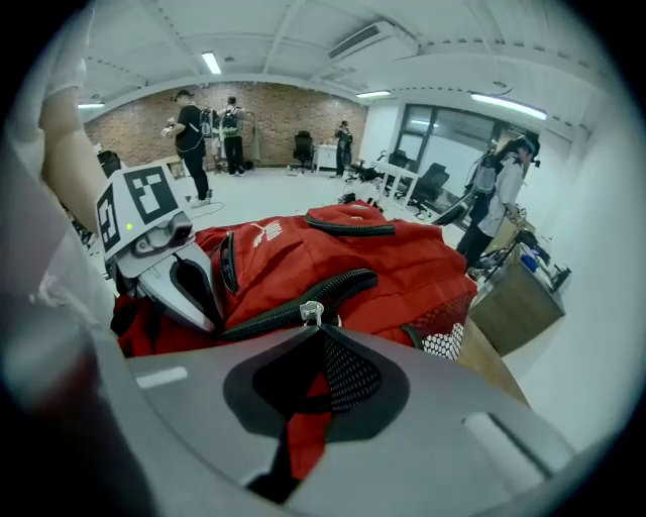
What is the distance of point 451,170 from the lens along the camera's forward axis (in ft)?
8.741

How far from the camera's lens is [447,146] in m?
2.548

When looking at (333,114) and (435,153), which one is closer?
(435,153)

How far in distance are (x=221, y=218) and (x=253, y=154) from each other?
296.5cm

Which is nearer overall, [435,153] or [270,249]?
[270,249]

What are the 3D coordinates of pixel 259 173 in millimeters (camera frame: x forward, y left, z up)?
(3522, 1671, 2095)

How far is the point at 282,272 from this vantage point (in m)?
0.156

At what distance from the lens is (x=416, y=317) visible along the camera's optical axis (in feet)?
0.410

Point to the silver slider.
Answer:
[309, 313]

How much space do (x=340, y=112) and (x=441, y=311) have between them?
5.720 m

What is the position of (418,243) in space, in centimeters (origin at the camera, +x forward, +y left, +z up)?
(16.3, -11.1, 1.2)

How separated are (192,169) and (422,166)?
4.822m

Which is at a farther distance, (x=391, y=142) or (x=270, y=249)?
(x=391, y=142)

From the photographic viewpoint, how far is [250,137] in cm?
332.4

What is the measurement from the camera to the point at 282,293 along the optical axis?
14.1 centimetres

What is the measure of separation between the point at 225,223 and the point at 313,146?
3.756 meters

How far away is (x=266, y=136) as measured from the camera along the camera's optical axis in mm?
3545

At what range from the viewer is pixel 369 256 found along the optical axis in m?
0.151
